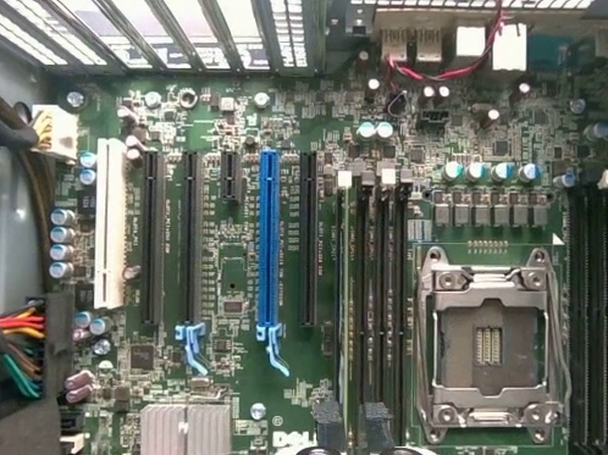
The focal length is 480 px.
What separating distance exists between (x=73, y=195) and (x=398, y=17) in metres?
0.19

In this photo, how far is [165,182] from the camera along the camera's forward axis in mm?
260

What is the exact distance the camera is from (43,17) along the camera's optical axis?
0.665ft

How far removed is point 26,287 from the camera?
248 millimetres

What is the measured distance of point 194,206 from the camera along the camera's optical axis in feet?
0.82

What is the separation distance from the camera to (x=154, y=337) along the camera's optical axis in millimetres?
256

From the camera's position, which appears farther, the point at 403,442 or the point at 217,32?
the point at 403,442

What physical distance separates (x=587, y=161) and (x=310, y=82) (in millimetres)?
156

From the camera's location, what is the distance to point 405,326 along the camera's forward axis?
24.9 centimetres

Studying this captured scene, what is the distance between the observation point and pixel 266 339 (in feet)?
0.81

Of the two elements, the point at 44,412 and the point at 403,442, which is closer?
the point at 44,412

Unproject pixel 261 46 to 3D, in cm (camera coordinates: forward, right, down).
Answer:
(22.8, -2.0, -8.5)

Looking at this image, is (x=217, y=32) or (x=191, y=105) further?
(x=191, y=105)

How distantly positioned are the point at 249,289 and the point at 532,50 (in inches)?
7.69

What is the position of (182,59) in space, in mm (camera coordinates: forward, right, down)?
(244, -60, -84)

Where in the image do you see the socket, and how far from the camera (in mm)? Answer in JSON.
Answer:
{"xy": [487, 344], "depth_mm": 247}

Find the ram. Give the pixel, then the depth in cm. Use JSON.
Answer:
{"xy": [344, 306], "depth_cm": 24.7}

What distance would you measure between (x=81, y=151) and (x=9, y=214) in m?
0.05

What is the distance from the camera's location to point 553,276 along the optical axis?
0.808 ft
